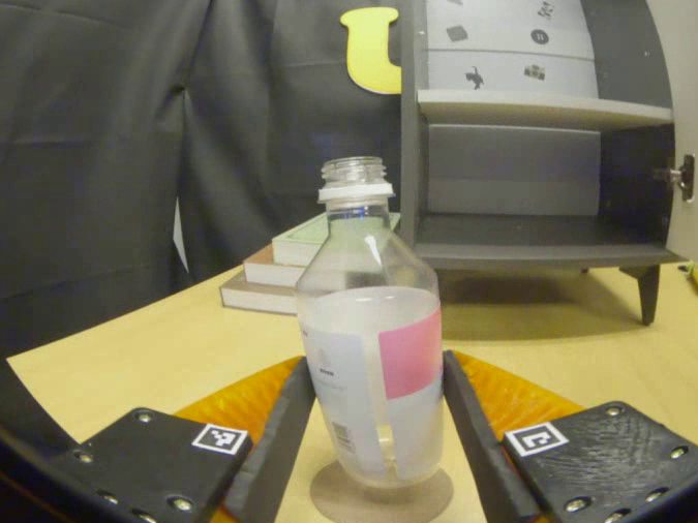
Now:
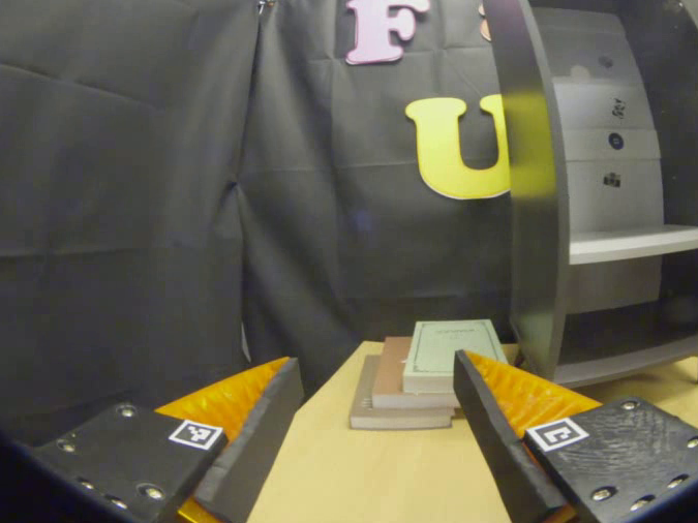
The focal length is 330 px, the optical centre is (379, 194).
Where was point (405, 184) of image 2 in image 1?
[334, 81]
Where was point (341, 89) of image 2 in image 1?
[285, 5]
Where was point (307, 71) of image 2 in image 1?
out of view
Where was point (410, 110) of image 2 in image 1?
[344, 18]
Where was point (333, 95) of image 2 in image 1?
[277, 10]
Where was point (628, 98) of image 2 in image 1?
[558, 3]
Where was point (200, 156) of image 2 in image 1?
[153, 66]
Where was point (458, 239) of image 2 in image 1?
[379, 136]
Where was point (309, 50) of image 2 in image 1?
out of view
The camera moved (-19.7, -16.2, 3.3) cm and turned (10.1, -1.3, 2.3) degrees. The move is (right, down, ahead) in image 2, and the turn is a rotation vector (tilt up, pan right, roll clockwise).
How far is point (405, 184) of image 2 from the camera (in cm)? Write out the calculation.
Match in image 1: (334, 81)
Lens distortion: too large to triangulate
Depth by eye ≈ 90.7 cm
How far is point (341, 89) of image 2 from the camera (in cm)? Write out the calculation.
Match in image 1: (285, 5)
Lens distortion: too large to triangulate
Depth by eye ≈ 98.9 cm
